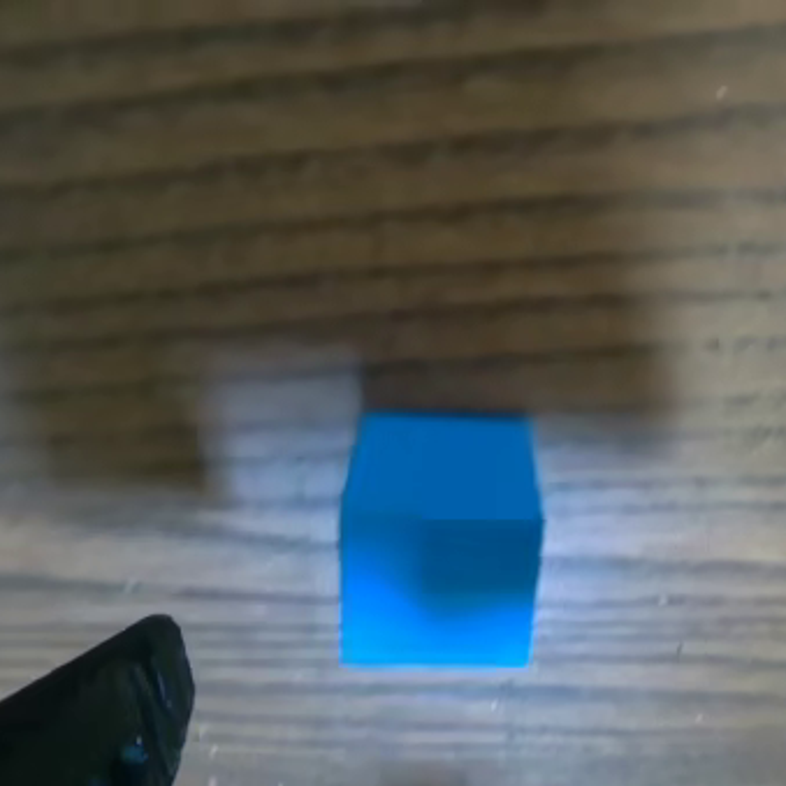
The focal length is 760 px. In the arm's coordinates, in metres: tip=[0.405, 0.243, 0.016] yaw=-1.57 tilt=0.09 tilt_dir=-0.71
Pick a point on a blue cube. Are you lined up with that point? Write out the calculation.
Blue cube: at (441, 539)
Going straight down, the gripper lands at: (493, 634)
Offset right in the picture ≈ -0.007 m
Offset up in the picture ≈ 0.015 m
Picture right, in the arm's axes = (cos(yaw), sin(yaw)) = (cos(-1.57), sin(-1.57)) = (0.001, -1.000)
Picture up, in the arm's axes = (-sin(yaw), cos(yaw)) = (1.000, 0.001)
Move = offset right * picture right + offset up * picture up = -0.007 * (0.001, -1.000) + 0.015 * (1.000, 0.001) = (0.015, 0.007) m
Goal = tip + move = (0.405, 0.243) + (0.015, 0.007) = (0.420, 0.250) m
Length of the move = sqrt(0.015^2 + 0.007^2) = 0.017 m
Lined up (within 0.02 m)? 0.017 < 0.02, so yes
